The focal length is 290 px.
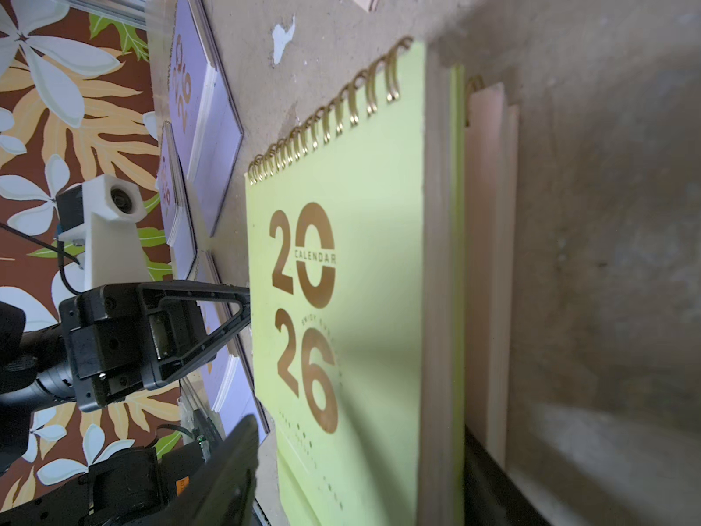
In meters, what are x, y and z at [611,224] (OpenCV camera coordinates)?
(0.062, -0.009, 0.071)

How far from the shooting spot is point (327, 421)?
110 mm

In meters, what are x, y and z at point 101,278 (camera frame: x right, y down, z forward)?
(-0.177, 0.011, 0.206)

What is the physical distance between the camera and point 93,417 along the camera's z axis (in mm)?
596

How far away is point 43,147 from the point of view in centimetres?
54.4

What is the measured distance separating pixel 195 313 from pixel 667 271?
248 millimetres

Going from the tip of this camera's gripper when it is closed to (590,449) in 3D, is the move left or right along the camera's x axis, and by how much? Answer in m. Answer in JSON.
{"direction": "right", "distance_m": 0.065}

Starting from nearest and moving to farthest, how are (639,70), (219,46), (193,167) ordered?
(639,70) → (219,46) → (193,167)

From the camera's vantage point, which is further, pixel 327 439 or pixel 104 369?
pixel 104 369

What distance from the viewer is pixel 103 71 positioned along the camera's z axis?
1.960 ft

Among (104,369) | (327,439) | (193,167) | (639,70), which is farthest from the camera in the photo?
(193,167)

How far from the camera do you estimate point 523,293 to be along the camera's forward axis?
0.09 m

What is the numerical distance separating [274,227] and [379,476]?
0.343 ft

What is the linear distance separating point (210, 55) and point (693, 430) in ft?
1.16

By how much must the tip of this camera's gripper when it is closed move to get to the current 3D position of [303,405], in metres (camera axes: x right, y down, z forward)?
(-0.020, 0.008, 0.033)

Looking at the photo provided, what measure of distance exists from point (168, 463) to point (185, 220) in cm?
32.5

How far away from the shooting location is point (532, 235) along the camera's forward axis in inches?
3.34

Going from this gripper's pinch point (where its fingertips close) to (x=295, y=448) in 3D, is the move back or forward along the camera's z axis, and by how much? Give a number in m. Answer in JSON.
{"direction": "forward", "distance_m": 0.049}

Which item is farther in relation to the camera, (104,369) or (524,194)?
(104,369)

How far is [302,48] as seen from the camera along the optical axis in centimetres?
16.4

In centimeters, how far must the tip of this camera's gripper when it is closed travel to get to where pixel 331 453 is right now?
2.3

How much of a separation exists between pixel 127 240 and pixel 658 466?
0.989ft

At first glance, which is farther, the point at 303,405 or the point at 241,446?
the point at 303,405

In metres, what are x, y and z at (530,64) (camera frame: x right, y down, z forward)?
(0.049, -0.050, 0.081)

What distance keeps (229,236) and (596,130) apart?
11.57 inches

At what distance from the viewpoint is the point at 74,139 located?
570mm

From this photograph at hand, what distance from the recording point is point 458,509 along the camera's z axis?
2.96 inches
